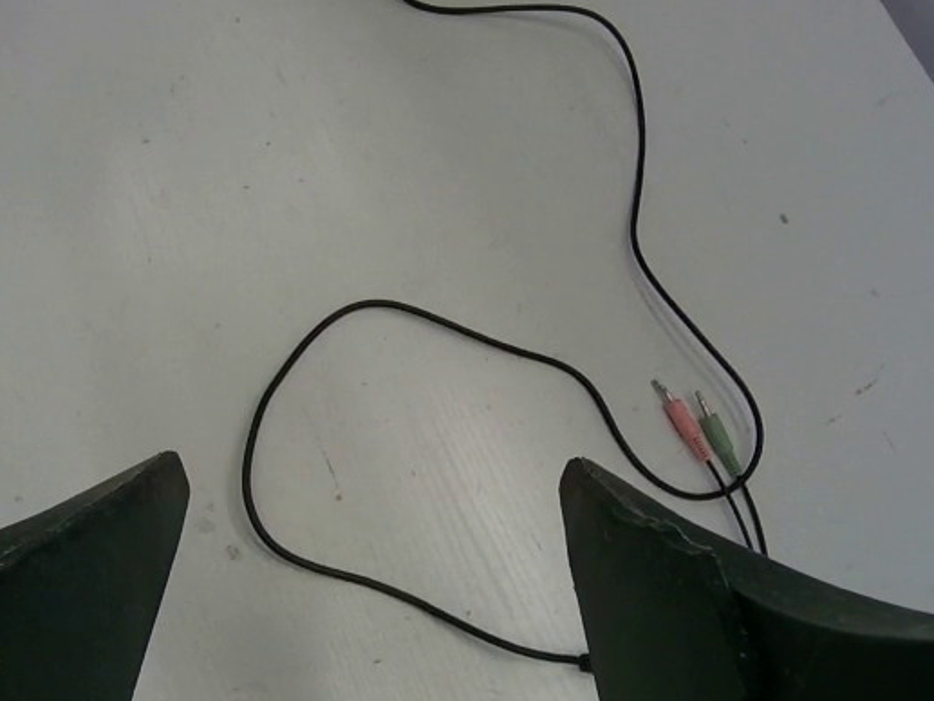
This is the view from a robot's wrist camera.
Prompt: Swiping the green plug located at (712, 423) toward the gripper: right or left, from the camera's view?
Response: Left

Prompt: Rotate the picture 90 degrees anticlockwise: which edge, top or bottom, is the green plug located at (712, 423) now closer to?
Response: Top

